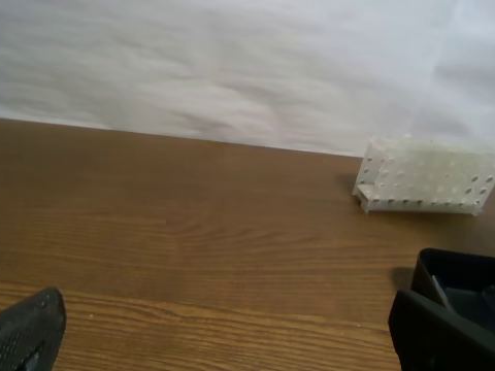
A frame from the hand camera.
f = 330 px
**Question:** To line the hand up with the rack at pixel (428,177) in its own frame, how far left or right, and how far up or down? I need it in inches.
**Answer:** right: 10.3 inches; down: 4.4 inches

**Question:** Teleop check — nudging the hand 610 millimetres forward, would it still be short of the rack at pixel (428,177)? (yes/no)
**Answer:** no

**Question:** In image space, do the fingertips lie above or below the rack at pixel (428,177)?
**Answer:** below

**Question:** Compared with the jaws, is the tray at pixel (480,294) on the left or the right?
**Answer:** right

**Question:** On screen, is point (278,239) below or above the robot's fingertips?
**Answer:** above

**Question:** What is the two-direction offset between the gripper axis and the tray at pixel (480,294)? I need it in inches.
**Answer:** right: 10.2 inches; down: 7.0 inches

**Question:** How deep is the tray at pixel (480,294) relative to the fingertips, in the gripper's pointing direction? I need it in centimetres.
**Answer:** 19.4 centimetres

